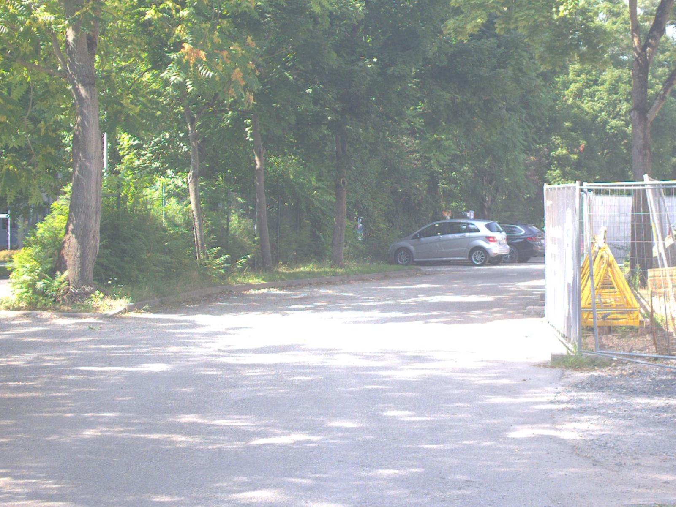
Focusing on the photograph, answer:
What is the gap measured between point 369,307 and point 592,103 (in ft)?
157

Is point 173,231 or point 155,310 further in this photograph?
point 173,231

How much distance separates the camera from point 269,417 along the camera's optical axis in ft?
38.5

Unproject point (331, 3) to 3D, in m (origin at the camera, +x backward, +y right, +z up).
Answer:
(-26.70, -0.12, 4.58)

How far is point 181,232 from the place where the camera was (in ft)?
95.5

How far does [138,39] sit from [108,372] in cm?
1172

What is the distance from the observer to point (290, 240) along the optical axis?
40.2 metres

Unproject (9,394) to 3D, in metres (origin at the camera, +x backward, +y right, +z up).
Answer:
(-13.02, -2.95, -1.25)

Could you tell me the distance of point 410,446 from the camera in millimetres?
10444

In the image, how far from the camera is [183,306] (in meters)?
24.4

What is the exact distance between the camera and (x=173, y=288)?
2501 cm

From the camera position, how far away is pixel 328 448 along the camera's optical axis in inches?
405

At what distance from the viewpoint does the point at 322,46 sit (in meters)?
27.7

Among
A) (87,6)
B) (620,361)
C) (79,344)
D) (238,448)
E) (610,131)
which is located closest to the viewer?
(238,448)

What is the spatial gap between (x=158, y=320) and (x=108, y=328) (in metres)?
1.67

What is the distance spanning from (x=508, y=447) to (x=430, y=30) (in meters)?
24.1

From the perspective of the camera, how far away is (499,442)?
1069cm

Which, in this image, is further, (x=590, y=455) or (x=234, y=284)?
(x=234, y=284)

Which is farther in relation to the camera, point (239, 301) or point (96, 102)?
point (239, 301)

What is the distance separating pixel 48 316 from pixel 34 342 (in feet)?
12.0

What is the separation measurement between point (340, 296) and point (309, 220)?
1620 cm

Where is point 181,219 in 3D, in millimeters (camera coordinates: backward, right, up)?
(-29912, -3236, 694)

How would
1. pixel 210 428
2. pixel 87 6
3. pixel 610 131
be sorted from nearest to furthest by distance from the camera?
pixel 210 428 → pixel 87 6 → pixel 610 131
